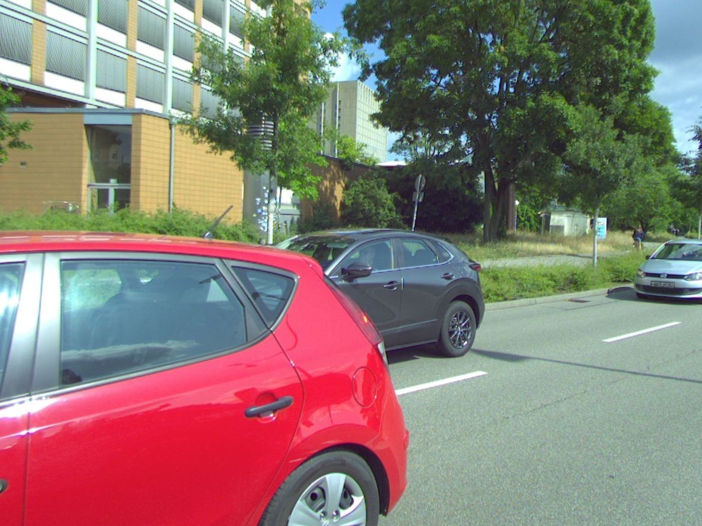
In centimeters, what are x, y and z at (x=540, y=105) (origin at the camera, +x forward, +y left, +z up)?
(2400, -783, 628)

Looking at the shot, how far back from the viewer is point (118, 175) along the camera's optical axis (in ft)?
77.2

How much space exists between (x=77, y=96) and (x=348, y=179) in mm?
16228

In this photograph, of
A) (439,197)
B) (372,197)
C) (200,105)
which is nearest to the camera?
(200,105)

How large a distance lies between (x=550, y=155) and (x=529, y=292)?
570 inches

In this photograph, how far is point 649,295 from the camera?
1442 cm

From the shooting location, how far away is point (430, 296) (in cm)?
679

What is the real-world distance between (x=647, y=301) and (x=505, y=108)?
1338cm

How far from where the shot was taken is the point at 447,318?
7112 mm

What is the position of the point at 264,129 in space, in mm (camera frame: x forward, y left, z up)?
(9715, 1445, 2152)

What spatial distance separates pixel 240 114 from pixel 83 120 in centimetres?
1522

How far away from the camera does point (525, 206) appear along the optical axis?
213ft

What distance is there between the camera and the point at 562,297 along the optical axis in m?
13.7

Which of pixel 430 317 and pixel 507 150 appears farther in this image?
pixel 507 150

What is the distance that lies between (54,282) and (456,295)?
5.75 metres

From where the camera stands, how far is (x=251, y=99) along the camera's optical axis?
8.55 meters

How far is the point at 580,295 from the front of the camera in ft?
47.0

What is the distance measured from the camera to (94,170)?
22263mm

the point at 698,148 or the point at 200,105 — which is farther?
the point at 698,148

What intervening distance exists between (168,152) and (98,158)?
2.78 m

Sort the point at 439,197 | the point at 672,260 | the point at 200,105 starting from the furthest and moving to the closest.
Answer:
the point at 439,197 → the point at 672,260 → the point at 200,105

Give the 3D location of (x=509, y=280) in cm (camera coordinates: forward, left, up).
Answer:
(1386, -372, -39)

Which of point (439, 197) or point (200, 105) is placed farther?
point (439, 197)
